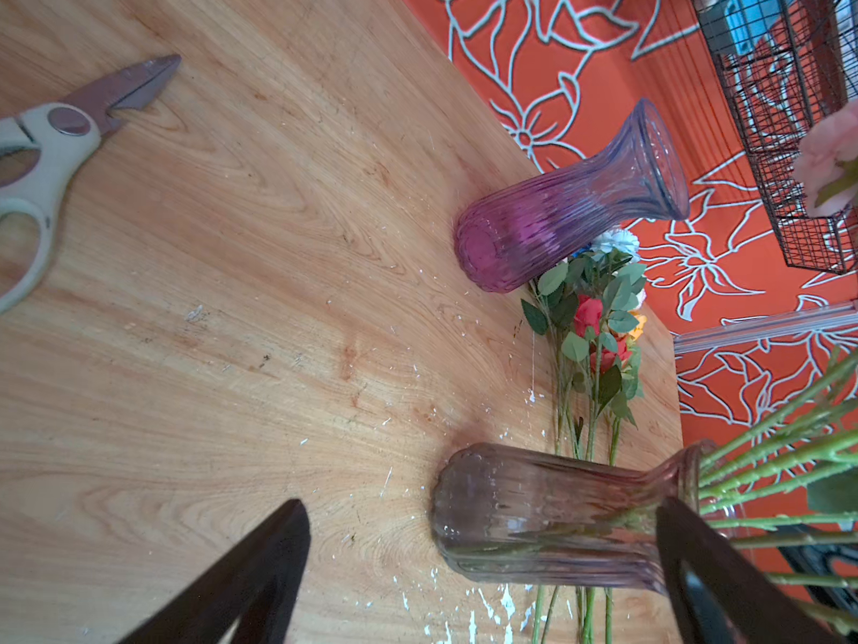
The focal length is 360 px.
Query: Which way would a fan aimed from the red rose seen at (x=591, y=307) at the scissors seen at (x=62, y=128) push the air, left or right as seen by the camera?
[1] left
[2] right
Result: 1
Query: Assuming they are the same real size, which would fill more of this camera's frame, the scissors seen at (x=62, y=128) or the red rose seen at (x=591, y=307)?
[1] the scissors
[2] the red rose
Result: 1
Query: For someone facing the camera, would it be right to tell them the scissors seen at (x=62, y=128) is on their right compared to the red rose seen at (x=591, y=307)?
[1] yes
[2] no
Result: 1
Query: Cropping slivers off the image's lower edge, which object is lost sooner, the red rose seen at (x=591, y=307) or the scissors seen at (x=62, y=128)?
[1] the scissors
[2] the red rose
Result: 2
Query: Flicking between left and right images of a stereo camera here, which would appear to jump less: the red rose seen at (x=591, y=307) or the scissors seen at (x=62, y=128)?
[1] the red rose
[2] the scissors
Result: 1
